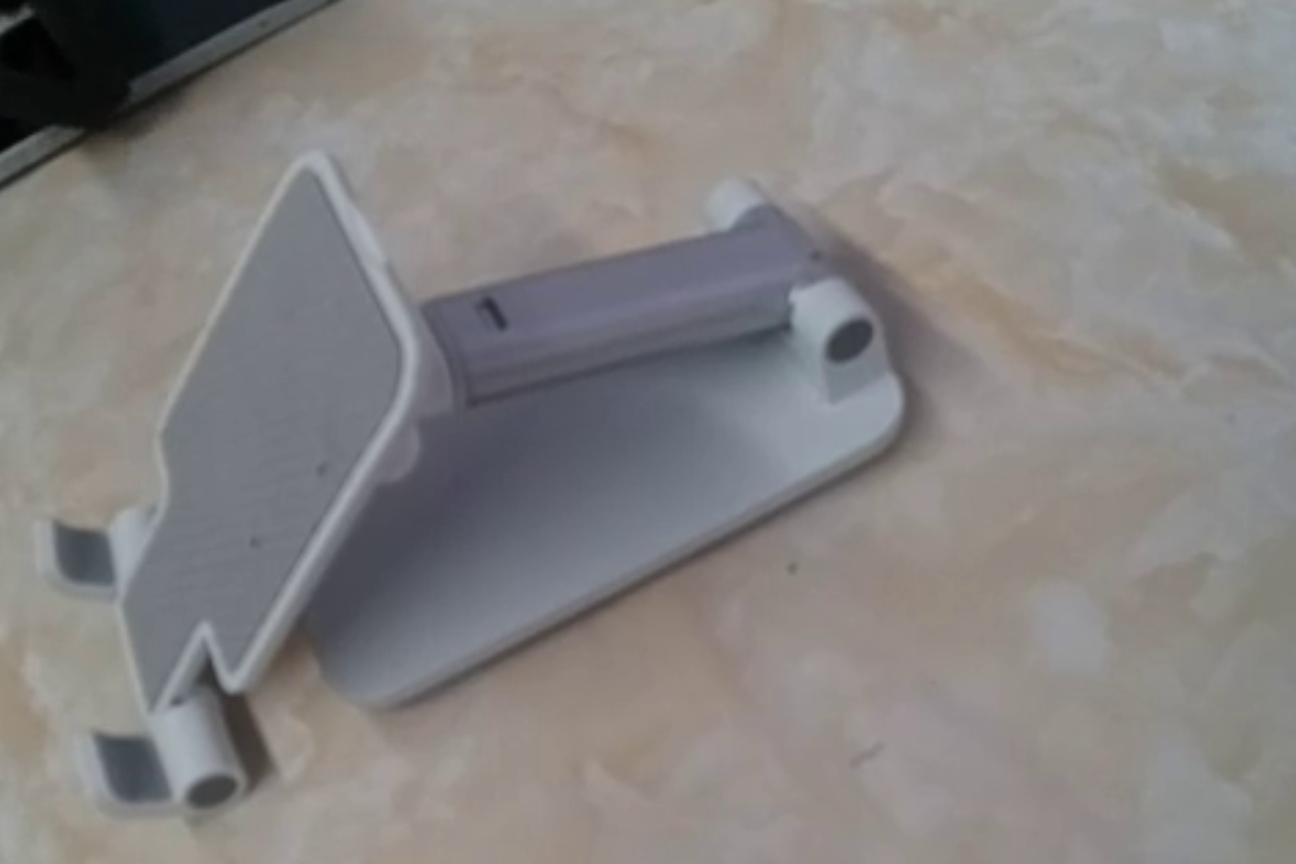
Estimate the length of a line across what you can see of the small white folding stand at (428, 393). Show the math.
Real size ≈ 15.0 cm
Edge pixels: (67, 588), (777, 207)
Apparent size = sqrt((777 - 67)^2 + (588 - 207)^2) = 806 px
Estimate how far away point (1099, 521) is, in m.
0.222
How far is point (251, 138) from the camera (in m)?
0.345
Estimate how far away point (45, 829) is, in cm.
23.9
